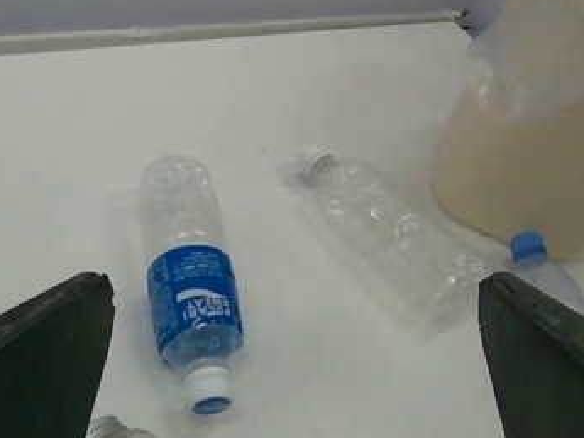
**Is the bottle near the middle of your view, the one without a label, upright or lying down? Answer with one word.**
Lying

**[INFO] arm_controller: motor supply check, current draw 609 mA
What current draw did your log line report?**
The log line reported a current draw of 609 mA.

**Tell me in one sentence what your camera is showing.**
Several clear plastic bottles are lying on a white surface, with a beige, bulky object at the right and dark gripper fingers at the lower edges.

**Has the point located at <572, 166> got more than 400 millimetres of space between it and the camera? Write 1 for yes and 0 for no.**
1

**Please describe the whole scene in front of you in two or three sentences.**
I see a plain white surface with clear plastic bottles lying on it, one of them with a blue Pocari Sweat label. A bulky beige object, see-through near its top, stands at the right, partly out of view. My two dark gripper fingers reach in from the lower left and lower right.

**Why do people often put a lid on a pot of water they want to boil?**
The lid keeps heat in, so the water boils sooner.

